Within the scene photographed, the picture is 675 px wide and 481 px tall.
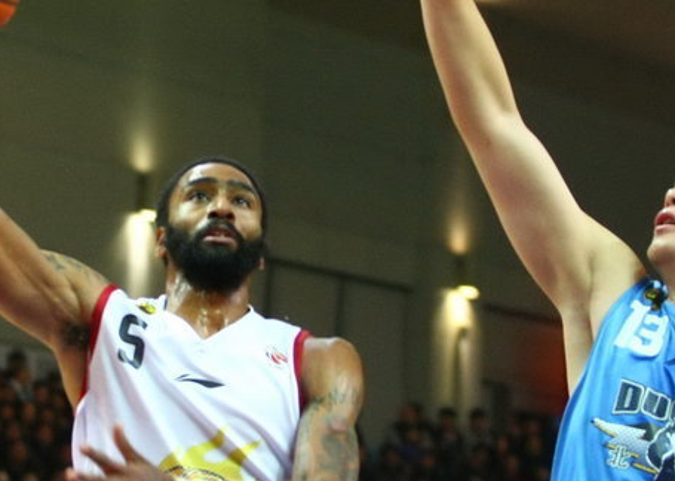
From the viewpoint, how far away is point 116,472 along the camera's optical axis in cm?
428

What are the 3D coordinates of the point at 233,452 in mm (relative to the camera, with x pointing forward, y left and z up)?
(5374, 256, -520)

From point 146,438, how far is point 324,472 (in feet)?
1.68

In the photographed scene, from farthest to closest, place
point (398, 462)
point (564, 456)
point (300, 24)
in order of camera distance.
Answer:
point (300, 24)
point (398, 462)
point (564, 456)

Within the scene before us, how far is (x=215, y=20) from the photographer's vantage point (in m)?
24.2

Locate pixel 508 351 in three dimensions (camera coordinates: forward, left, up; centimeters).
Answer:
(2823, -221, -143)

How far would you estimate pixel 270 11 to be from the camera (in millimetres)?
25734

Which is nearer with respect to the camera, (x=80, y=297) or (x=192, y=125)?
(x=80, y=297)

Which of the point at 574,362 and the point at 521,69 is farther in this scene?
the point at 521,69

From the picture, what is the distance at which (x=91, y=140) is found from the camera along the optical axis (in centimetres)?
2294

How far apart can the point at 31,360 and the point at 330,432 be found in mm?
17438

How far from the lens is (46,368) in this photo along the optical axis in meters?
22.5

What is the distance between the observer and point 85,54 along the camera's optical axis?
75.1ft

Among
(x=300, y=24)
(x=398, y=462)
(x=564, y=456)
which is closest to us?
(x=564, y=456)

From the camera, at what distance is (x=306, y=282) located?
25821 mm

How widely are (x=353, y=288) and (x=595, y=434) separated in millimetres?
21657

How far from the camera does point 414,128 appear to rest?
89.3 ft

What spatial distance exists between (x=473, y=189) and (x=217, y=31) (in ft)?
16.4

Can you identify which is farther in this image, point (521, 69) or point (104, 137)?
point (521, 69)

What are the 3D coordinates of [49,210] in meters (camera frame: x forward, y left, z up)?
(22.48, 2.96, 0.31)

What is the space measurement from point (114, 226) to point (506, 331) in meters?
6.99

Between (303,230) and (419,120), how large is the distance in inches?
101

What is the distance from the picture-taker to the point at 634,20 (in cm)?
2733
